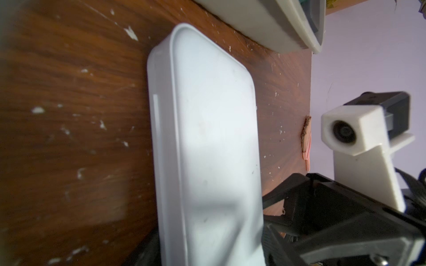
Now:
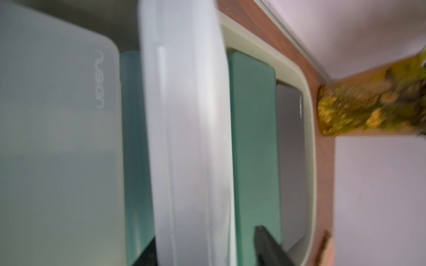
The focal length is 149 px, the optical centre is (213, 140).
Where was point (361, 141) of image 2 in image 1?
[333, 35]
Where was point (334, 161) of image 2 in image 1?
[310, 58]
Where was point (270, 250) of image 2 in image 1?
on the gripper
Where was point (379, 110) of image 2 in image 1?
out of view
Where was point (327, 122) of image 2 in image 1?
out of view
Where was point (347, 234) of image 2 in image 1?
[319, 122]
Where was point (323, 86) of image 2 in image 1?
out of view
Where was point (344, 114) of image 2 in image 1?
out of view
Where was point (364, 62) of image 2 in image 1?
out of view
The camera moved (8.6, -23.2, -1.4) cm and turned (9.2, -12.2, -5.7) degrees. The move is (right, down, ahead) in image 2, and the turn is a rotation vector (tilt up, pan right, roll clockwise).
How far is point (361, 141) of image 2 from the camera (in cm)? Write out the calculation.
Match in image 1: (333, 35)
Lens distortion: small, but non-square pixels can throw off triangulation
Depth by eye ≈ 50.4 cm
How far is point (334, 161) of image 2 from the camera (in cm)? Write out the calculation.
Match in image 1: (310, 58)
Lens distortion: small, but non-square pixels can throw off triangulation
Depth by eye ≈ 52.8 cm
